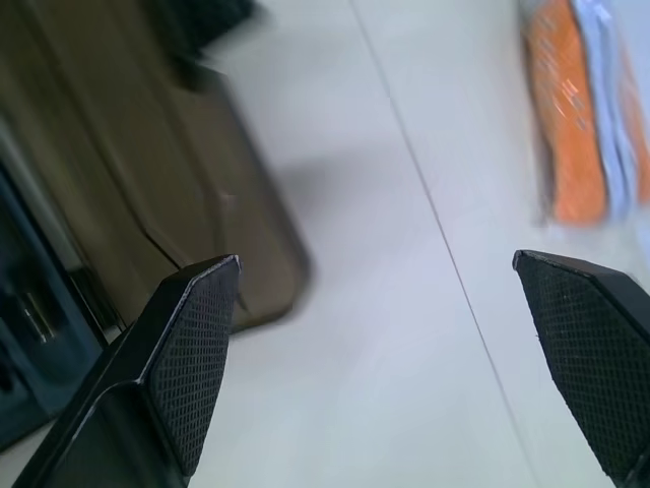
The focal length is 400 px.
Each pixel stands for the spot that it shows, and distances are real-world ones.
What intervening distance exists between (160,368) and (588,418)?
75 mm

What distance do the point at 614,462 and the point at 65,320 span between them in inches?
7.08

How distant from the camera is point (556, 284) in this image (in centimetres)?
8.3

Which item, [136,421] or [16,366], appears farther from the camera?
[16,366]

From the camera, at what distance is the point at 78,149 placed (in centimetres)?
16.8

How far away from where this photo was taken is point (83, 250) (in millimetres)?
167

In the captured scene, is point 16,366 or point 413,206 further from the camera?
point 413,206

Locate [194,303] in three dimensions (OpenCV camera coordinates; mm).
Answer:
(-23, 11, 73)

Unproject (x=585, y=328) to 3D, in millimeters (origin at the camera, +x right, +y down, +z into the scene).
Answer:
(49, 16, 73)

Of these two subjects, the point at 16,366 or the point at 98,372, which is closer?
the point at 98,372

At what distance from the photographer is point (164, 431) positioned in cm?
6.1

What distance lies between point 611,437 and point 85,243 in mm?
182

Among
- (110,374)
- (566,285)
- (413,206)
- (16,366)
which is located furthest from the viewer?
(413,206)

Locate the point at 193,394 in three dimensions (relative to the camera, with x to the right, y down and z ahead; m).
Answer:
(-0.022, 0.027, 0.071)

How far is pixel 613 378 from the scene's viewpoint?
2.62 inches

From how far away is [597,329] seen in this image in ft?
0.23

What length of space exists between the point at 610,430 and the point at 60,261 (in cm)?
18.4

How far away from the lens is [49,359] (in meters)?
0.16

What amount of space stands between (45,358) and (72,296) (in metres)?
0.03

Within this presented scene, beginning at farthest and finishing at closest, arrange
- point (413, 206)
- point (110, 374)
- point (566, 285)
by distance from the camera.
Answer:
point (413, 206), point (566, 285), point (110, 374)

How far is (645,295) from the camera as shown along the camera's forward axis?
70mm

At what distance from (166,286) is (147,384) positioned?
0.074 ft

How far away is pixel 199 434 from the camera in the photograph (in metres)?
0.07
